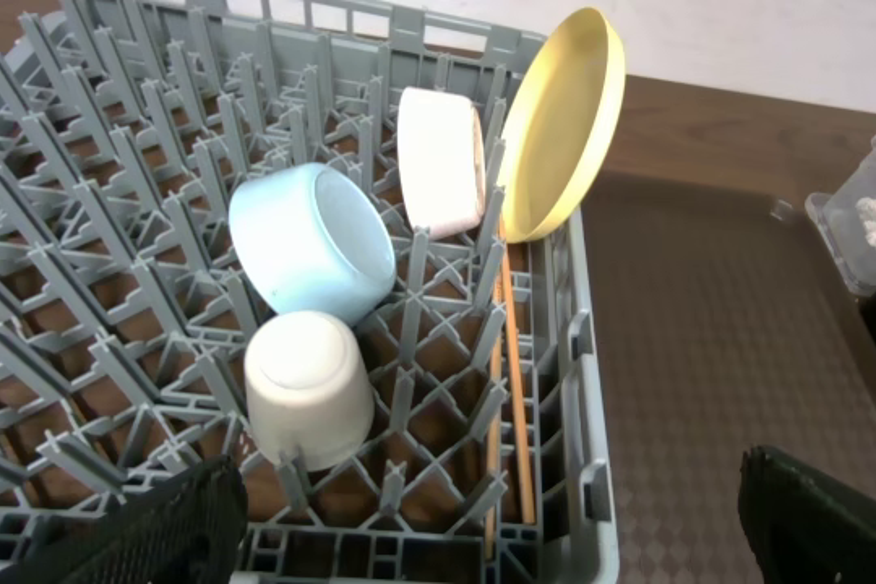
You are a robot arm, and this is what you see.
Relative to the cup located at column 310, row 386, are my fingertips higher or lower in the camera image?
lower
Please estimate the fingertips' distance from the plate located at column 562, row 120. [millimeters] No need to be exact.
387
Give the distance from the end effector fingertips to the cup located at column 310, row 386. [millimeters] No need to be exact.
190
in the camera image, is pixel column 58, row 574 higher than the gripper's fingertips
no
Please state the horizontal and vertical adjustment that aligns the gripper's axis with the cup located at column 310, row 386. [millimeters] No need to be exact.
87 left, then 87 down
